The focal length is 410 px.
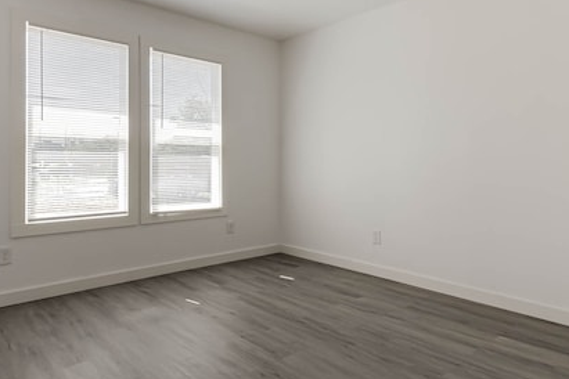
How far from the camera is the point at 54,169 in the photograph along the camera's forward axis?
3.41m

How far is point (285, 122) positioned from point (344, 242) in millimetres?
1676

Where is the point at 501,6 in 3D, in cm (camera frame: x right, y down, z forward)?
(175, -150, 333)

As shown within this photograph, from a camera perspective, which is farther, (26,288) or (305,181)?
(305,181)

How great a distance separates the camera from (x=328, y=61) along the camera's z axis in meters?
4.68

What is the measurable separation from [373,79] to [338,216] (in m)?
1.55

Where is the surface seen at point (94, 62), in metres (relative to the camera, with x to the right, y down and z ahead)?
(-1.77, -1.18, 3.58)

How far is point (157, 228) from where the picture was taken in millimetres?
4126

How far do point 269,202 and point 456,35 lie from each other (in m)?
2.80

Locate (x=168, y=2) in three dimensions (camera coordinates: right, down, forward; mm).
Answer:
(-1150, -1852, 3793)

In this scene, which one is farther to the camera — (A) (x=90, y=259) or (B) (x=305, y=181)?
(B) (x=305, y=181)

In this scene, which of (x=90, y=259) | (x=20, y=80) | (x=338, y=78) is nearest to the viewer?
(x=20, y=80)

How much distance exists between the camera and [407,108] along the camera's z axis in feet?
13.2

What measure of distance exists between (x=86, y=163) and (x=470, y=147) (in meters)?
3.40

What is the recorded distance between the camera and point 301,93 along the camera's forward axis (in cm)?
501

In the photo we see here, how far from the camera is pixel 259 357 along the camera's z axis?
8.28ft

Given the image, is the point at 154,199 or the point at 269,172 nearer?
the point at 154,199

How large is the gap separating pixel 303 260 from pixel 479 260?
1.96 m

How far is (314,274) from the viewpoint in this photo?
14.3 feet

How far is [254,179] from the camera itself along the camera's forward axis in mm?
5035

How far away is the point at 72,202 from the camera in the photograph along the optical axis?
3530 mm

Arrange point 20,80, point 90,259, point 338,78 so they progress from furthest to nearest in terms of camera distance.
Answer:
point 338,78, point 90,259, point 20,80

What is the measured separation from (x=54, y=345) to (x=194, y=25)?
3297mm
